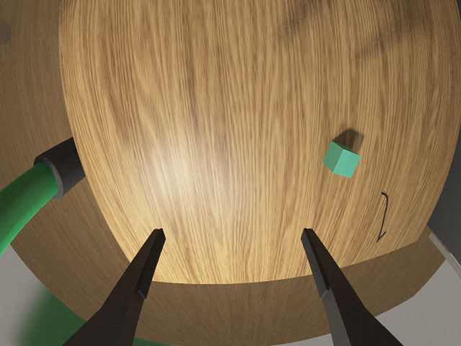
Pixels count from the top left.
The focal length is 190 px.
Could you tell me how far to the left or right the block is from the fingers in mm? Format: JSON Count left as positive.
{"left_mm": -129}
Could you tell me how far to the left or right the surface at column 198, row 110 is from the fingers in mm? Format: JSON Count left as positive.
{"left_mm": 40}
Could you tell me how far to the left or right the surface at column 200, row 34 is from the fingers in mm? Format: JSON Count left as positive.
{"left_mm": 36}
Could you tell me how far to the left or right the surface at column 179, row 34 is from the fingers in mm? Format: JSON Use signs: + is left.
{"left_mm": 59}
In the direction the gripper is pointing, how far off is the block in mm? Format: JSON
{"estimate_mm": 119}
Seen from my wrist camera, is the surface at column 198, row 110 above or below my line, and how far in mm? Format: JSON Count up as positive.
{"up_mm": 38}
